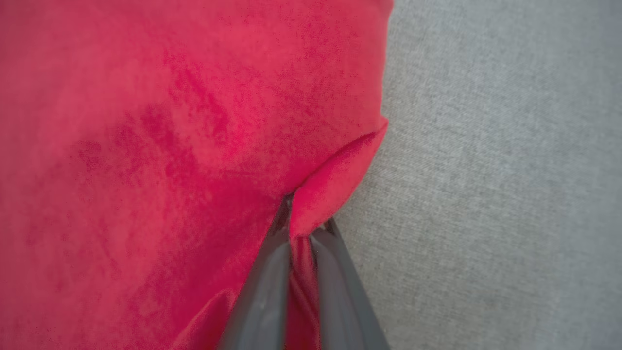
Along the camera's viewing axis, point (443, 303) is 106 mm out.
In camera coordinates, point (549, 121) has a depth of 110 mm.
From the lens, point (468, 212) is about 107 mm away.
